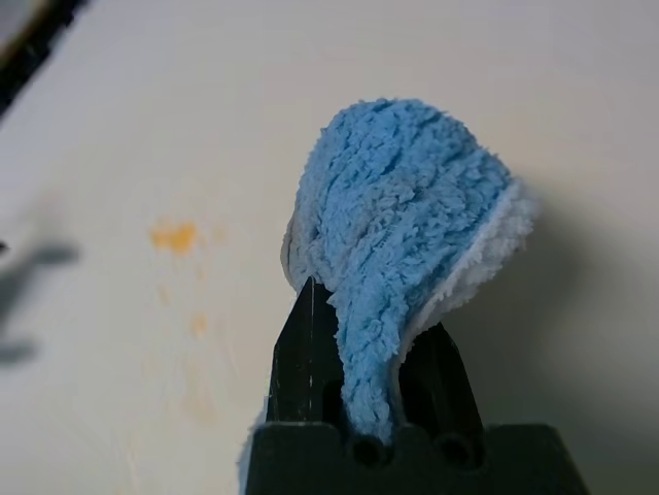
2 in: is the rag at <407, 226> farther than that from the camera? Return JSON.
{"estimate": true}

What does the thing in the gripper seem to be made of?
Soft, fluffy fabric, perhaps microfibre.

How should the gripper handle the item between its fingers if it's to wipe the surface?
Keep it pinched firmly and press down gently.

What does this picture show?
A black gripper holds a fluffy blue and white cloth above a pale surface with some orange-yellow stains on it.

